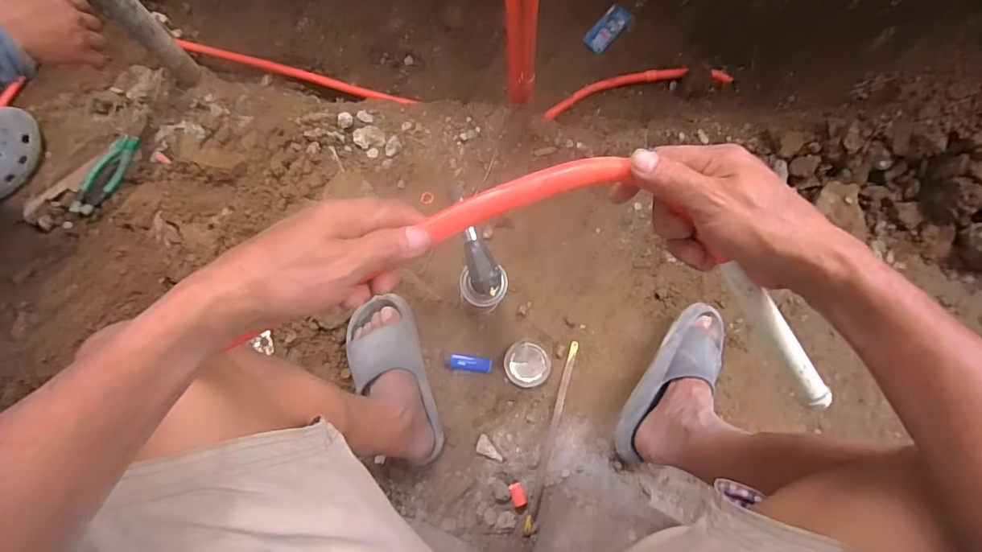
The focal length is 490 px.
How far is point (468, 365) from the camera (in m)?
0.79
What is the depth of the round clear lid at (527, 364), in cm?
80.0
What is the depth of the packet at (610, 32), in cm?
114.5
